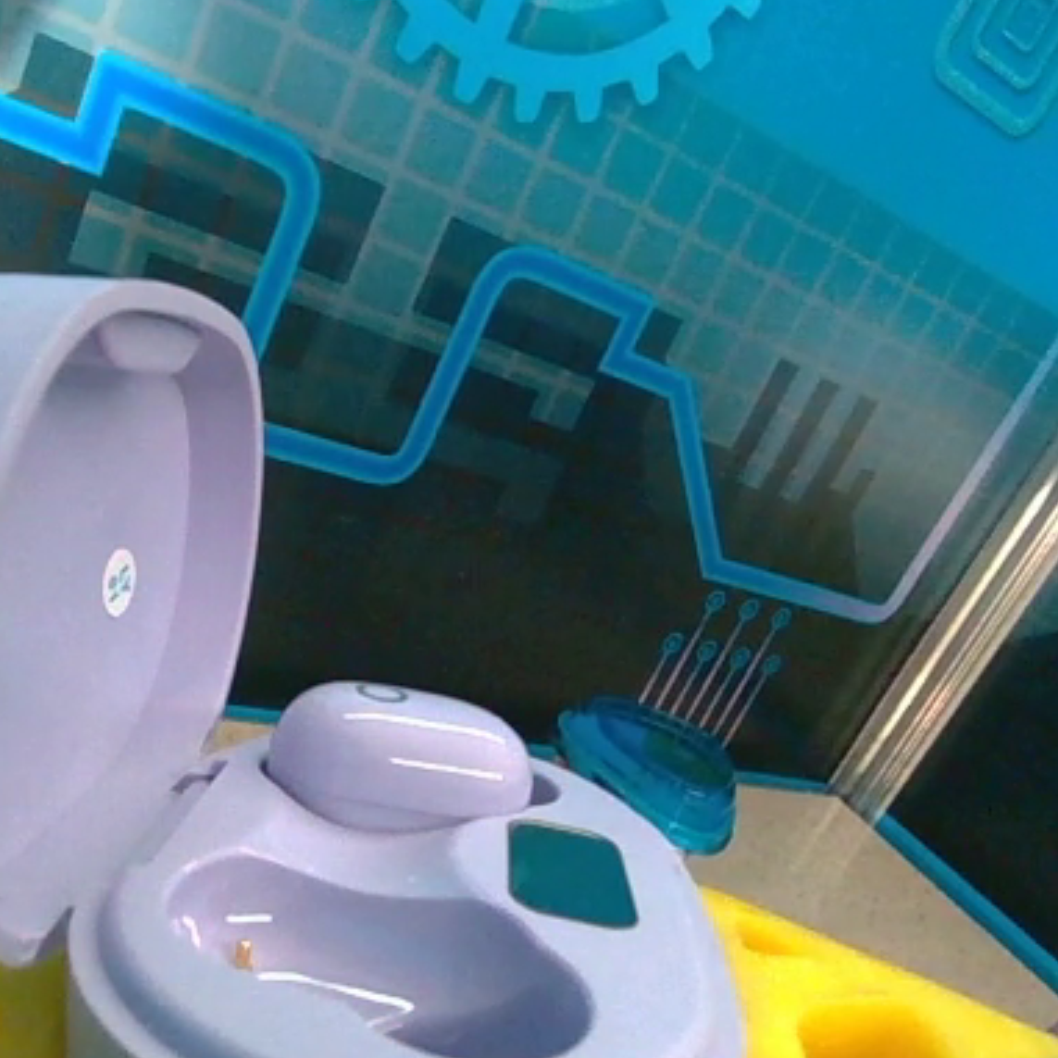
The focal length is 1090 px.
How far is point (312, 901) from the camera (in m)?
0.068
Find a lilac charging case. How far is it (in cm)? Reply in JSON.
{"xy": [462, 1026], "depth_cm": 6.2}
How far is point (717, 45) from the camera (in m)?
0.574
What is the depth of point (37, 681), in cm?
7.0
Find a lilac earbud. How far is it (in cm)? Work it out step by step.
Pixel: (376, 756)
Edge pixels: (267, 756), (526, 756)
Size in the image = 526 − 267 = 259 px
True size ≈ 2.0 cm
Depth = focal length × true size ÷ size in the image = 1090 × 2.0 ÷ 259 = 8.4 cm
